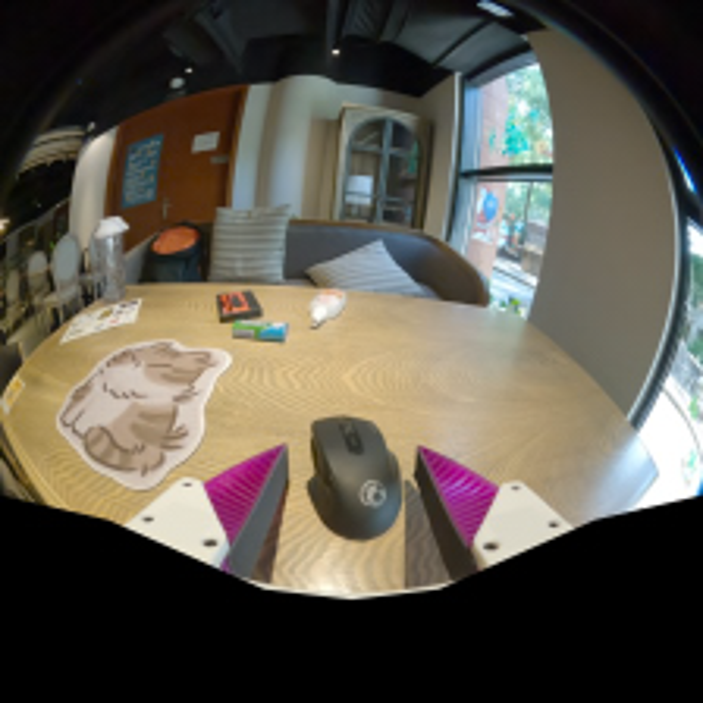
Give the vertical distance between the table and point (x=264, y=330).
about 17 mm
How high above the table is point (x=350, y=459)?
about 38 mm
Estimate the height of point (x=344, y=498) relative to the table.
about 29 mm
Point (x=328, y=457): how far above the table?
about 38 mm
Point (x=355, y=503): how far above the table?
about 29 mm
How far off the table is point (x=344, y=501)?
about 28 mm
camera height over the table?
about 198 mm
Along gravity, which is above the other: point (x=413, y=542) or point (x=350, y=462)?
point (x=350, y=462)
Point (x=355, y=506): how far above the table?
about 28 mm
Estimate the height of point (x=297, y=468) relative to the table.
about 0 mm
